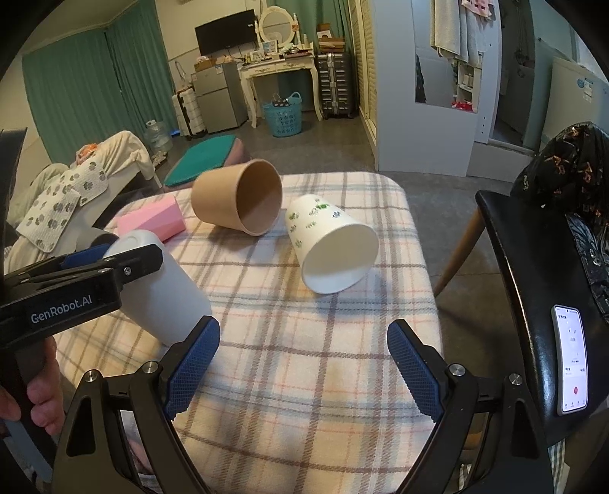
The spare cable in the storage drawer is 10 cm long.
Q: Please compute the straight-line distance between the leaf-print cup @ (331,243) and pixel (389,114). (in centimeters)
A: My estimate is 117.3 centimetres.
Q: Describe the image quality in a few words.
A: wide-angle distortion, fairly clear indoors
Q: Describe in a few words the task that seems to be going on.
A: picking up cups with hand-held grippers
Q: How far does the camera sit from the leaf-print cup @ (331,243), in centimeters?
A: Roughly 17.6 centimetres from the viewpoint.
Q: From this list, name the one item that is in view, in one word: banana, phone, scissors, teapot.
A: phone
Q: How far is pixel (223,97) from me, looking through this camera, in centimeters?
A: The depth is 199.1 centimetres.
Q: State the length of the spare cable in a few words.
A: 10 cm
